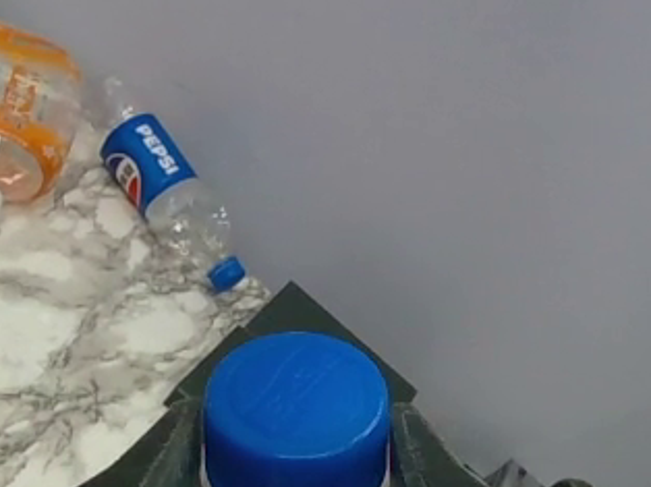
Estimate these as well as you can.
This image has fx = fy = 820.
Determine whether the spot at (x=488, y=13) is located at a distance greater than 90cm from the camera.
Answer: No.
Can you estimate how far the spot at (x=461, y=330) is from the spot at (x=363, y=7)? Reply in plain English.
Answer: Measured point to point, the spot at (x=363, y=7) and the spot at (x=461, y=330) are 29.4cm apart.
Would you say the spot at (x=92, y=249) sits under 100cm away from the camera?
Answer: Yes.
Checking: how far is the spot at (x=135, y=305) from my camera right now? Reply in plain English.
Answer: The distance from the camera to the spot at (x=135, y=305) comes out to 66.0cm.
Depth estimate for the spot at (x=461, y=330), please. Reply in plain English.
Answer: The spot at (x=461, y=330) appears at a camera distance of 74.2cm.
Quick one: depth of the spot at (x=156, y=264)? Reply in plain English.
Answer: Looking through the camera, the spot at (x=156, y=264) is about 70.9cm away.
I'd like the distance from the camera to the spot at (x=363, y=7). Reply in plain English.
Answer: The spot at (x=363, y=7) is at a depth of 68.2cm.
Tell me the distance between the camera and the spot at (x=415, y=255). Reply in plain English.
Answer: From the look of it, the spot at (x=415, y=255) is 73.7cm from the camera.
